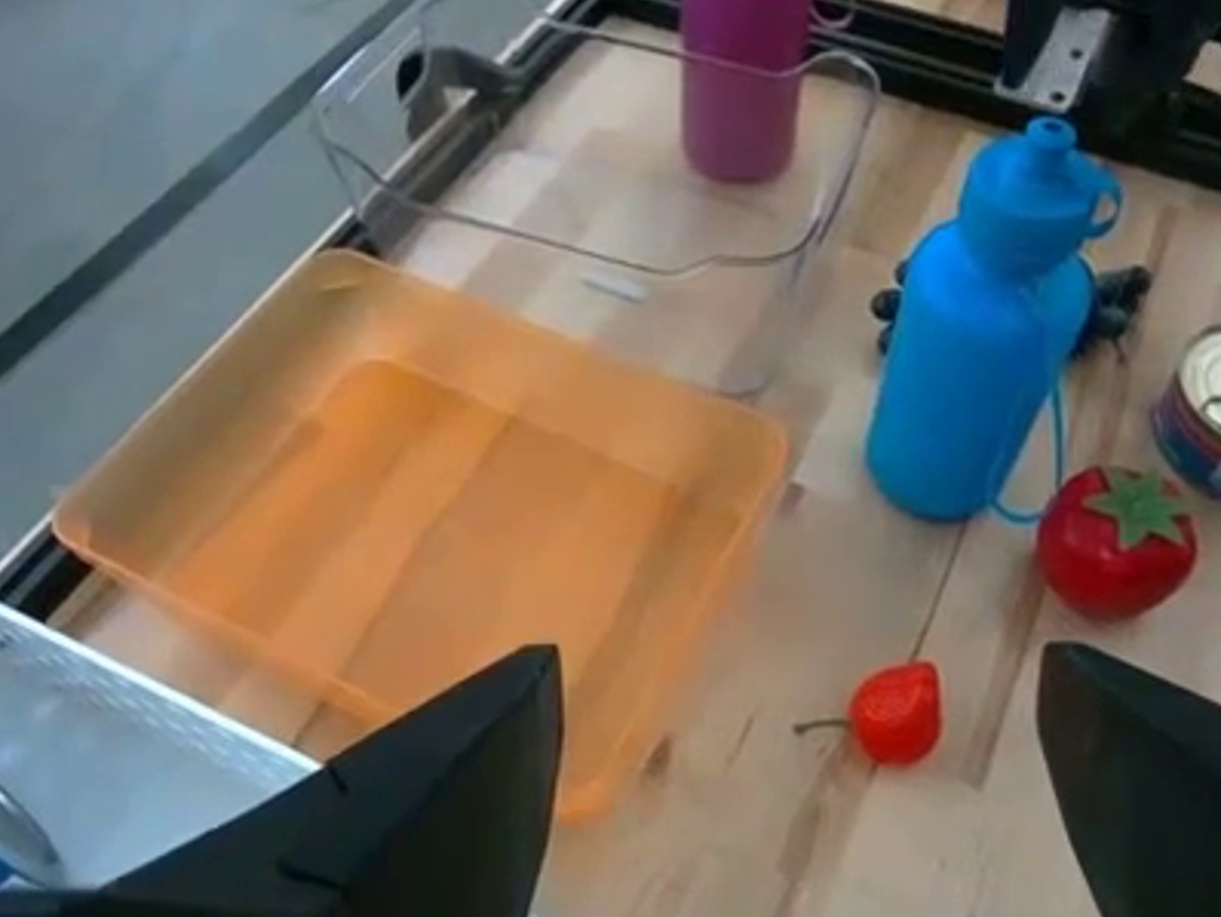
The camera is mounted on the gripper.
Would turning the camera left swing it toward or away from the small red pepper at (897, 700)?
Away from.
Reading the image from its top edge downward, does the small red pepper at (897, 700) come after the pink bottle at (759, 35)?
Yes.
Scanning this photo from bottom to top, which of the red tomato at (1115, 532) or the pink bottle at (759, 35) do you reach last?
The pink bottle.
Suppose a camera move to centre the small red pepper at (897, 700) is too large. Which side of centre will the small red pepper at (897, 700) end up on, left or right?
Left.
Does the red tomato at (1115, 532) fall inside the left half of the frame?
No.
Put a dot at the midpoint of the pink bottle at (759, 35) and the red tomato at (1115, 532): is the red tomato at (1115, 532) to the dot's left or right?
Right.
